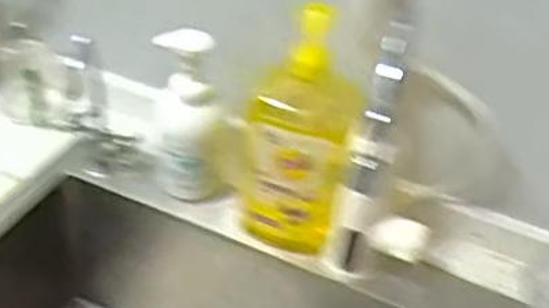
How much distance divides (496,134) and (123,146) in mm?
419

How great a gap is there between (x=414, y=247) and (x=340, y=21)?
0.231 meters

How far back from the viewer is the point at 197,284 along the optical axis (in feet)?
3.295

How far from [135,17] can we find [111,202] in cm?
41.6

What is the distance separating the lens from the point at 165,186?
3.048 ft

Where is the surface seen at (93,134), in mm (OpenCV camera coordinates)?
(-211, -23, 925)

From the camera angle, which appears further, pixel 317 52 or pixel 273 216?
pixel 273 216

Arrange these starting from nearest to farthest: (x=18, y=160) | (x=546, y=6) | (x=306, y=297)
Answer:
(x=546, y=6)
(x=18, y=160)
(x=306, y=297)

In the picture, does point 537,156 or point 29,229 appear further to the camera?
point 29,229

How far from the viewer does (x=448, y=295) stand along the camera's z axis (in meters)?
0.832

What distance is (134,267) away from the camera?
38.07 inches

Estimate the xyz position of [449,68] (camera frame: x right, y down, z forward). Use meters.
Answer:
(0.169, -0.082, 0.765)

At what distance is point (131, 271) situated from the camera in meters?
0.968

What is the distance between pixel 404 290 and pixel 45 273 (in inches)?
15.68

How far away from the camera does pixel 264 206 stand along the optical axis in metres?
0.834

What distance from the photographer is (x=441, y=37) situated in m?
0.758

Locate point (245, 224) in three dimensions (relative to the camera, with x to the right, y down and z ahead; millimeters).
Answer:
(-32, 77, 869)

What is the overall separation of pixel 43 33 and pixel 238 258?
41.8cm

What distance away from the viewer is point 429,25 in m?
0.759

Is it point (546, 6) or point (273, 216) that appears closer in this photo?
point (546, 6)

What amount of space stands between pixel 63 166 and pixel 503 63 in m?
0.505

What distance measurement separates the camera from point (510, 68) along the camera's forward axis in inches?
29.41

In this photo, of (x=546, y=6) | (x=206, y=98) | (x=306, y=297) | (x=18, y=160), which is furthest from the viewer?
(x=306, y=297)
